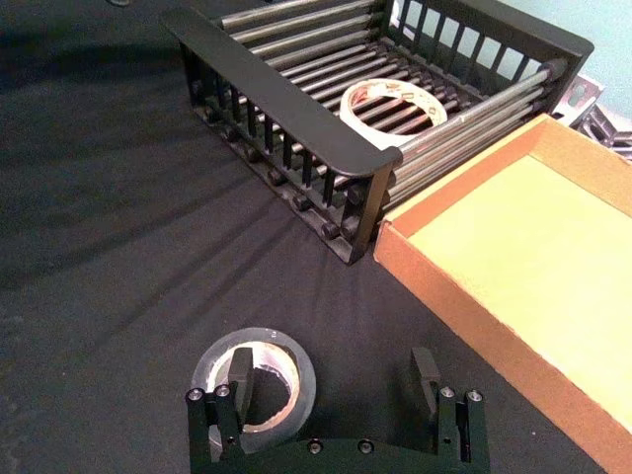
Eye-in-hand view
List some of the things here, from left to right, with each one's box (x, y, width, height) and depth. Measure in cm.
1. black dish rack: [162, 0, 431, 263]; 23.7 cm
2. white masking tape roll: [340, 78, 107, 72]; 35.5 cm
3. cardboard box: [374, 116, 258, 358]; 27.9 cm

